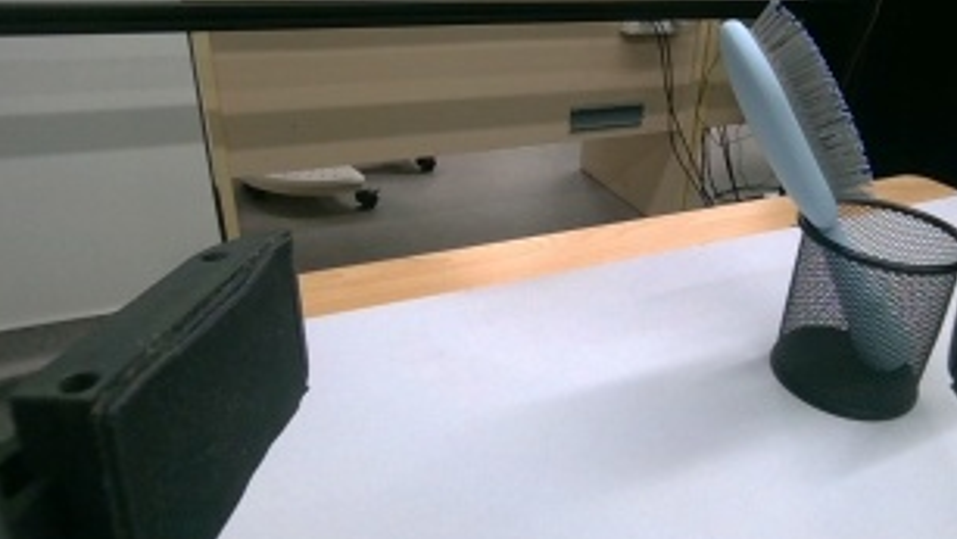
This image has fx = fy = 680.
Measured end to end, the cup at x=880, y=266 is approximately 124 mm.
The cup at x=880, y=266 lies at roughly 328 mm from the camera.
